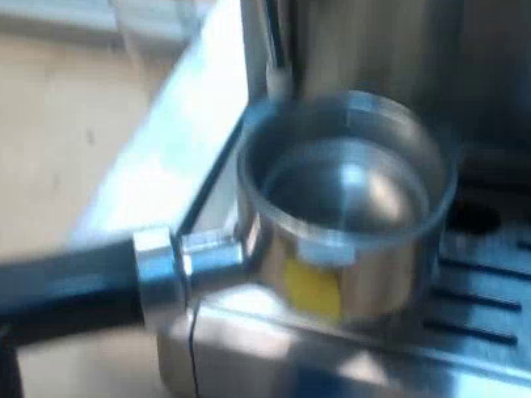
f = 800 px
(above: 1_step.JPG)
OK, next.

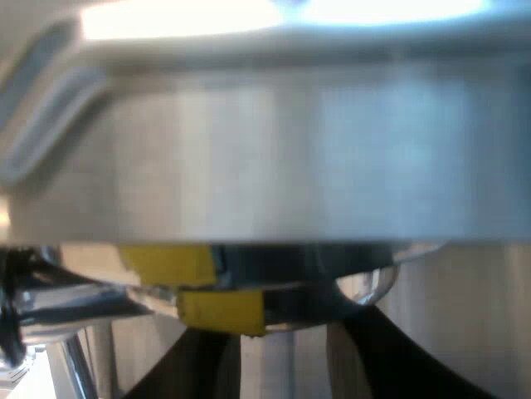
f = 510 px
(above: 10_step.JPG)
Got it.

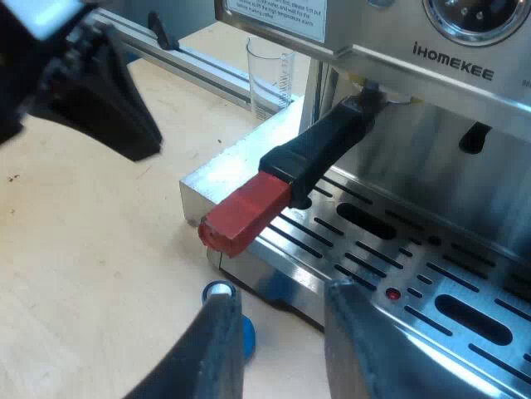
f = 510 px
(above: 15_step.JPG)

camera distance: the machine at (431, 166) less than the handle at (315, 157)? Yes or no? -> no
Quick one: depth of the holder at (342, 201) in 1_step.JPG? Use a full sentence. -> The holder at (342, 201) in 1_step.JPG has a depth from the camera of 0.260 meters.
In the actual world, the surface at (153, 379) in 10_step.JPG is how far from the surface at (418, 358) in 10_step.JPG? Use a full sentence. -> As the crow flies, the surface at (153, 379) in 10_step.JPG to the surface at (418, 358) in 10_step.JPG is 0.039 meters.
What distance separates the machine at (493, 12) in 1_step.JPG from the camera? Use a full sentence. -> The distance from the camera to the machine at (493, 12) in 1_step.JPG is 0.318 meters.
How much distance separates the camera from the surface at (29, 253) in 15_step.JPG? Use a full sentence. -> The distance from the camera to the surface at (29, 253) in 15_step.JPG is 0.470 meters.
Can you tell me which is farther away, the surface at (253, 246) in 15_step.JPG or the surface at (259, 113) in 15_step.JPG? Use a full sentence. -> Ranking the surface at (253, 246) in 15_step.JPG and the surface at (259, 113) in 15_step.JPG by depth, the farther comes out as the surface at (259, 113) in 15_step.JPG.
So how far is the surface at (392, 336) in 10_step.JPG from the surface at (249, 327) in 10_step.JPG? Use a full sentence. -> The estimated distance from the surface at (249, 327) in 10_step.JPG to the surface at (392, 336) in 10_step.JPG is 0.023 meters.
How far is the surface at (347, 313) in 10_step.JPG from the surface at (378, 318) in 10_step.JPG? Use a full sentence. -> The 3D distance between the surface at (347, 313) in 10_step.JPG and the surface at (378, 318) in 10_step.JPG comes to 0.006 meters.
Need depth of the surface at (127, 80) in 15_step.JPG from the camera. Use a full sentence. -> The surface at (127, 80) in 15_step.JPG lies at roughly 0.291 meters from the camera.
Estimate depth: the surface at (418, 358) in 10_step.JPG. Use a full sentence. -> The distance from the camera to the surface at (418, 358) in 10_step.JPG is 0.076 meters.
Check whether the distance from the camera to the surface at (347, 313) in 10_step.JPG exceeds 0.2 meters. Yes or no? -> no
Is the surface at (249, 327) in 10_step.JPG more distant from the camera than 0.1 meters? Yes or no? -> no
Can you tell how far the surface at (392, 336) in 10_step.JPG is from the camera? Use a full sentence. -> The image puts the surface at (392, 336) in 10_step.JPG at a depth of 0.083 meters.
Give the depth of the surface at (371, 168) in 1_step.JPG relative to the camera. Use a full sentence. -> The surface at (371, 168) in 1_step.JPG has a depth from the camera of 0.264 meters.
